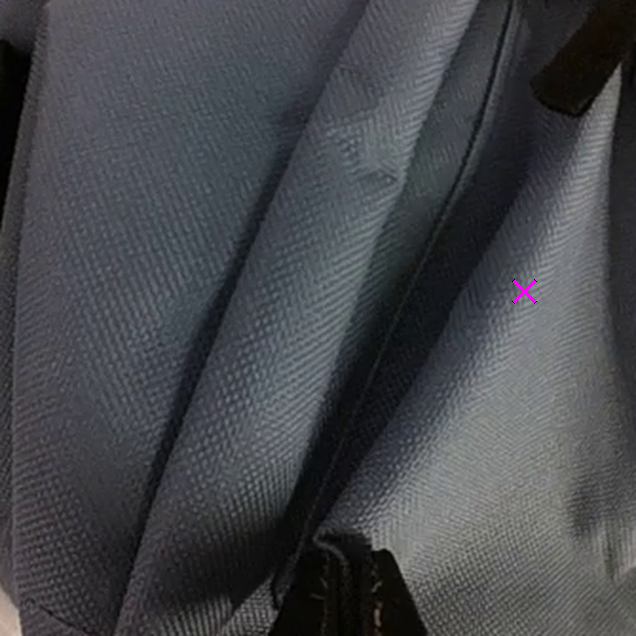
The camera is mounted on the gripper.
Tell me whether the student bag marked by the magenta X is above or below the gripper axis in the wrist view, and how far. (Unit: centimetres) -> 3.6 up
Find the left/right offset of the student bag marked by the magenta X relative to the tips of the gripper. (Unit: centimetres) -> 2.7 right
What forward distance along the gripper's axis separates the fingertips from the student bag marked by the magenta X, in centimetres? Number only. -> 2.6
